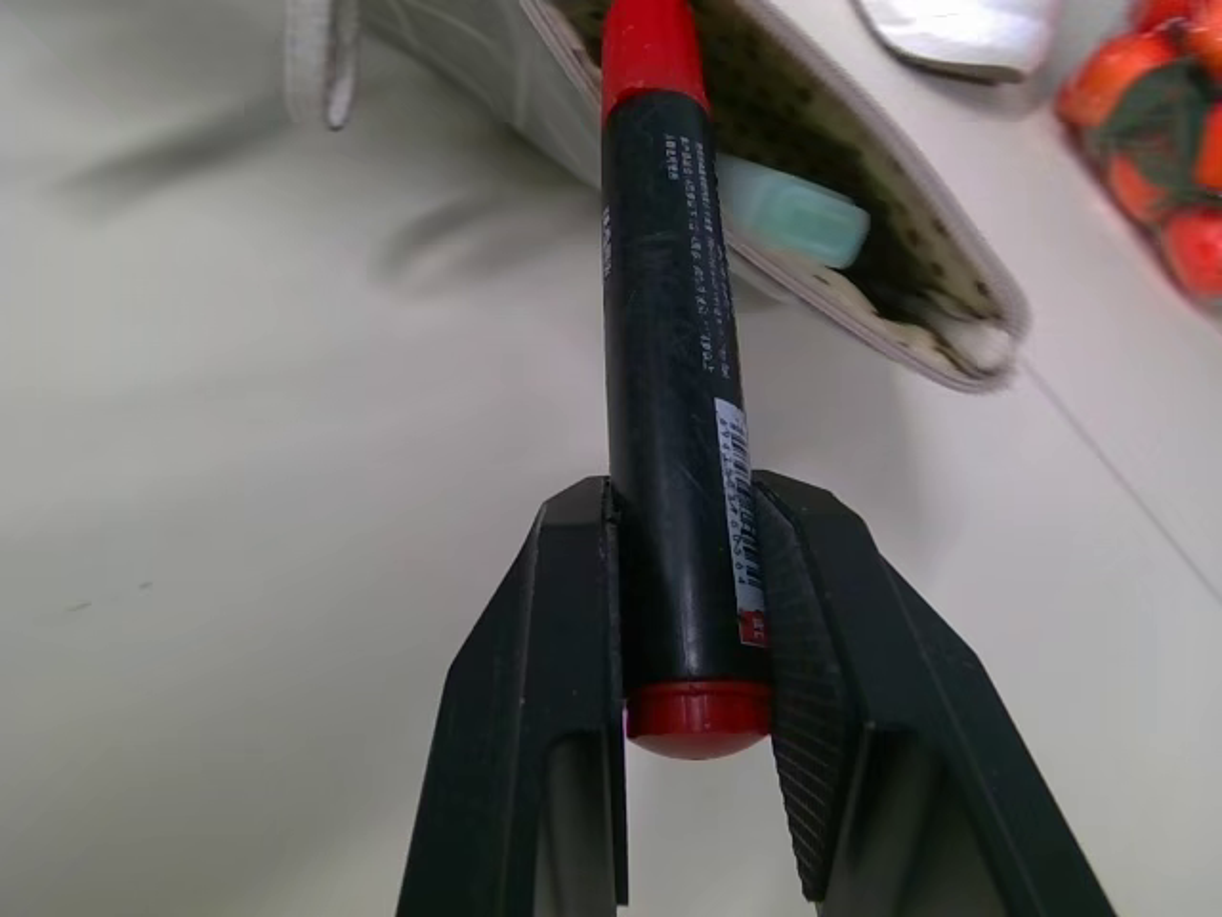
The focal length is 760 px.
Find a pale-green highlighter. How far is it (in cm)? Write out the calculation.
Pixel: (787, 213)
Edges: (775, 249), (799, 179)
Size in pixels = √((799 − 775)² + (249 − 179)²) = 74 px
True size ≈ 1.5 cm
Depth = focal length × true size ÷ size in pixels = 760 × 1.5 ÷ 74 = 15.4 cm
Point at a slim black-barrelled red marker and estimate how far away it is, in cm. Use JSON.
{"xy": [669, 365], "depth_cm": 9.6}
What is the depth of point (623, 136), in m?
0.117
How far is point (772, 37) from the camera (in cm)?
14.2
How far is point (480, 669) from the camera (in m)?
0.064
